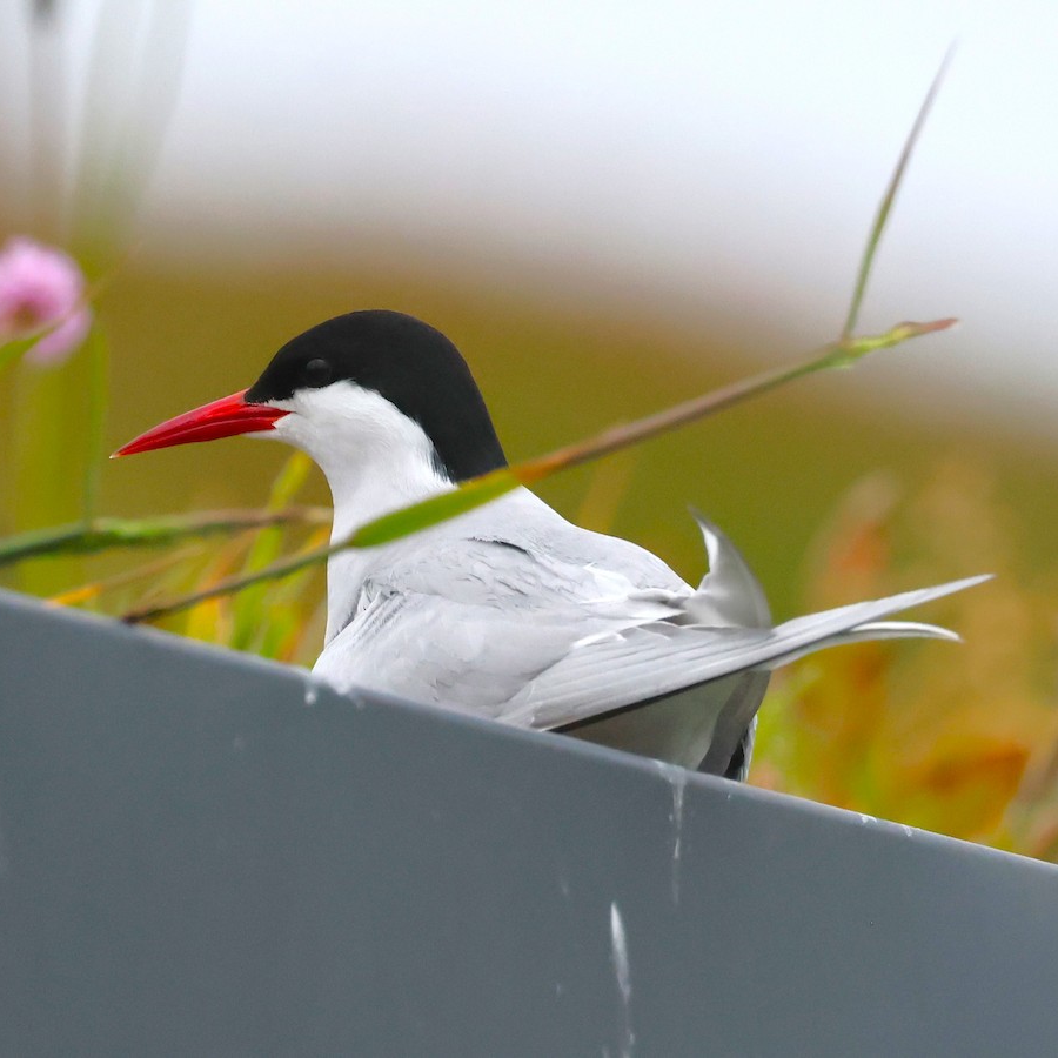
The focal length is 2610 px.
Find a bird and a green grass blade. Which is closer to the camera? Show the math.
Bird: at (508, 563), depth ≈ 55.1 cm
Green grass blade: at (890, 199), depth ≈ 42.6 cm
Comparison: 42.6 < 55.1
Closer to the camera: green grass blade
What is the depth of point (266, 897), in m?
0.387
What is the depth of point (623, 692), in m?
0.477
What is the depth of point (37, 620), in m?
0.377
